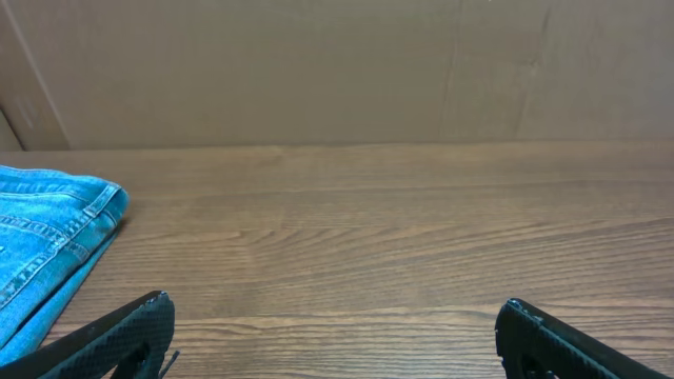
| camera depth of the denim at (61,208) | 13.4 inches |
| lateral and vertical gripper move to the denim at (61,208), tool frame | 10.9 inches left; 3.7 inches down |
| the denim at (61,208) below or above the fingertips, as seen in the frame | above |
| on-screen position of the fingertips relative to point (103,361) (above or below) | above |
